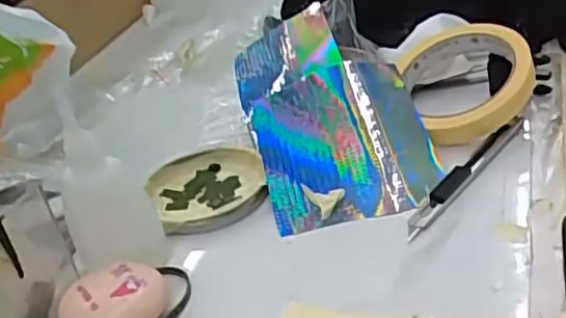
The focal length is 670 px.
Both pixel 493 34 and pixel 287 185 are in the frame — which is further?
pixel 493 34

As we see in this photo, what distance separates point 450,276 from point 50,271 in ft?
0.64

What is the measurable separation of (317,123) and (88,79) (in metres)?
0.30

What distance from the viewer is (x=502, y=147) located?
15.92 inches

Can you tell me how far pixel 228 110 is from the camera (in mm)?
520

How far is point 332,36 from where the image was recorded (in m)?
0.47

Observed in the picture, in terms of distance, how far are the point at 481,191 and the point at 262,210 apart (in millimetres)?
126

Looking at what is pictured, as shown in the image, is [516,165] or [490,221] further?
[516,165]

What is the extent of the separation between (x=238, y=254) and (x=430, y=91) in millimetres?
206

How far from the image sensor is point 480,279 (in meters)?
0.31

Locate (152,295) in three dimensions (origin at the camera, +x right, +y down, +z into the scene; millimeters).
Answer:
(-61, 65, 324)

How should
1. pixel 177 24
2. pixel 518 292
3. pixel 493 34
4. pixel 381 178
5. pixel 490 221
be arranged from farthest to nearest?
pixel 177 24, pixel 493 34, pixel 381 178, pixel 490 221, pixel 518 292

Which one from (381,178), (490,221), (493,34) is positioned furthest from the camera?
(493,34)

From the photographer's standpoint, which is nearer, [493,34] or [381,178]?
[381,178]

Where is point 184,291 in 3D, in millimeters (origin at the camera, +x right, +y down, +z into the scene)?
(-49, 67, 344)

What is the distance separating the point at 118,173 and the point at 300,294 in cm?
11.0

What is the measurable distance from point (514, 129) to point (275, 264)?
178 millimetres

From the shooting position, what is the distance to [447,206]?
0.36m

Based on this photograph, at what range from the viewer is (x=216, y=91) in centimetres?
56.6

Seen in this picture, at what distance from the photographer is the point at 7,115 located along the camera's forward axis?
1.488ft

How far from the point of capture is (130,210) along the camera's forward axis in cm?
35.5

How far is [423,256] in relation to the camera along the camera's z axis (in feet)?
1.10

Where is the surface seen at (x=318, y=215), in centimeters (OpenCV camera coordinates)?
(2.0, 3.2, 38.0)
